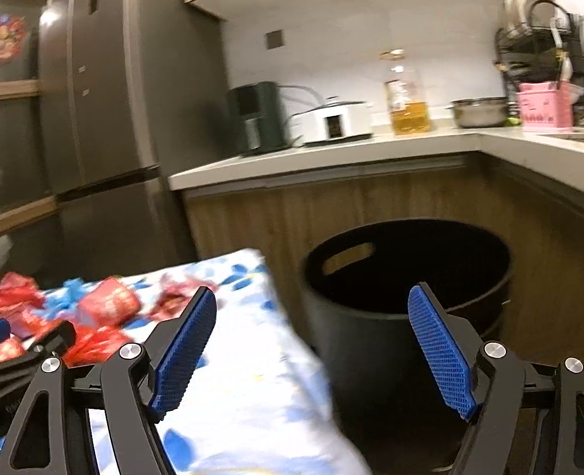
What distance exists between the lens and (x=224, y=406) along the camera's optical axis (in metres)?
0.241

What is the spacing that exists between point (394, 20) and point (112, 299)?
1.442 m

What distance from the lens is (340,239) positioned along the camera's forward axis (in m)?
0.391

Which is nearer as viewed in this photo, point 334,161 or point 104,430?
point 104,430

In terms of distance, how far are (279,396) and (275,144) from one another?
3.525ft

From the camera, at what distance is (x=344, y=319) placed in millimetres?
228

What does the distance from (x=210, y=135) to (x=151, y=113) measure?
367 millimetres

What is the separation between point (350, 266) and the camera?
40.5cm

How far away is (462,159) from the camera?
718 millimetres

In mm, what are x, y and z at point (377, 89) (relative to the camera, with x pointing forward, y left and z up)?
(1196, -375, 651)

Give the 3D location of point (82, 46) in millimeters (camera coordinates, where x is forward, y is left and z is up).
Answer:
(785, 827, 698)

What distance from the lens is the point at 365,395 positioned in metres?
0.254

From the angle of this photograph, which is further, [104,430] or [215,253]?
[215,253]

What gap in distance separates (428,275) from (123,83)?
100.4 cm

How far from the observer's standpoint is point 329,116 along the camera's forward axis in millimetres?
1005

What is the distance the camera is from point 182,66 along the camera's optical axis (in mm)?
1022

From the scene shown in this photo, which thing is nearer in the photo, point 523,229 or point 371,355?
point 371,355
